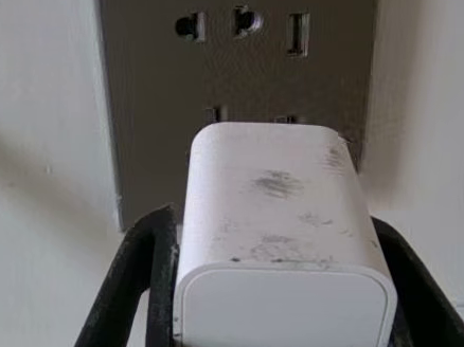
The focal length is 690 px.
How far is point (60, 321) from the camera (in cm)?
25.5
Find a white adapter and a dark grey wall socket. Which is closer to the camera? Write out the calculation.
White adapter: pixel (282, 315), depth ≈ 9.4 cm
Dark grey wall socket: pixel (233, 20), depth ≈ 20.4 cm
Comparison: 9.4 < 20.4
Answer: white adapter
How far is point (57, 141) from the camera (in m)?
0.219
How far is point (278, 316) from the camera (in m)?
0.094
